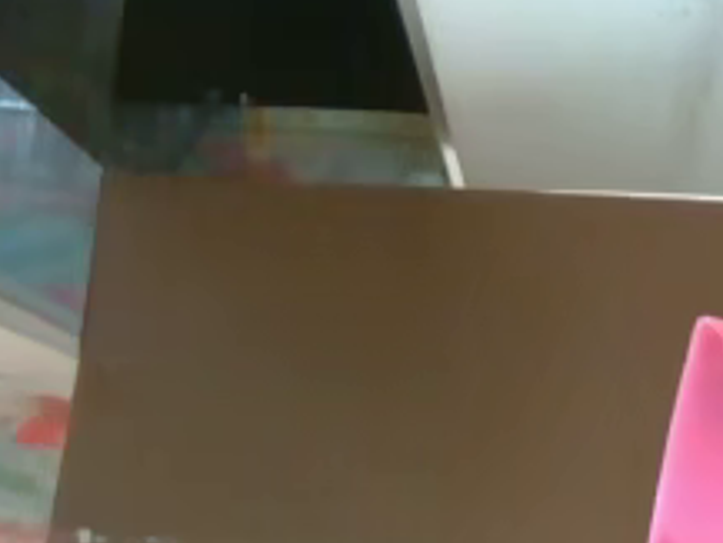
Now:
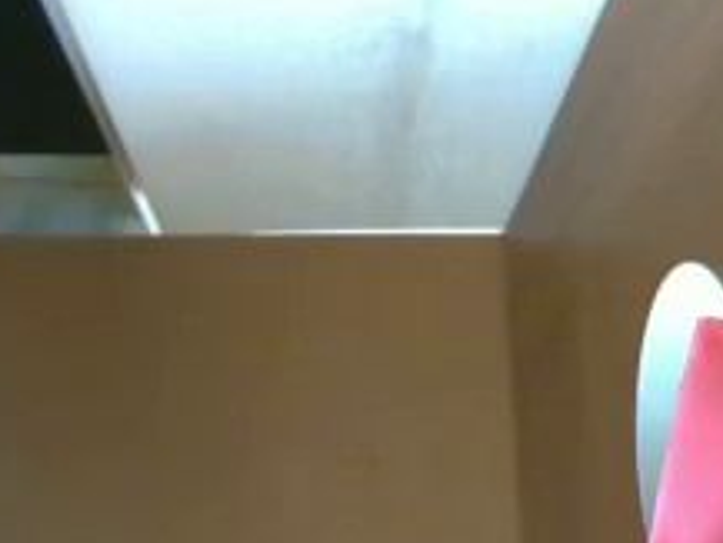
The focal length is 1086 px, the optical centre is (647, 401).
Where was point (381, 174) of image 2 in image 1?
[673, 141]
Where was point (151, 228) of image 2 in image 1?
[454, 182]
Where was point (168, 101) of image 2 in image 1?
[488, 63]
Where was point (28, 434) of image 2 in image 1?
[337, 364]
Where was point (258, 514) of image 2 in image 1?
[530, 457]
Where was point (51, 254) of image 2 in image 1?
[369, 202]
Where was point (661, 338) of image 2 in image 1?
out of view
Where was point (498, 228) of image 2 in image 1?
out of view
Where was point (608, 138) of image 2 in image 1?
out of view
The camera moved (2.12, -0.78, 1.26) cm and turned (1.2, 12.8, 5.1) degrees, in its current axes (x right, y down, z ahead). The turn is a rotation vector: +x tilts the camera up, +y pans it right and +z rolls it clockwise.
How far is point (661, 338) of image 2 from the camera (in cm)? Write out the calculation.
In image 1: out of view, so can't triangulate
Depth by eye ≈ 38.4 cm
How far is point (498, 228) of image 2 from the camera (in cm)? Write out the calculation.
In image 1: out of view, so can't triangulate
Depth by eye ≈ 118.8 cm
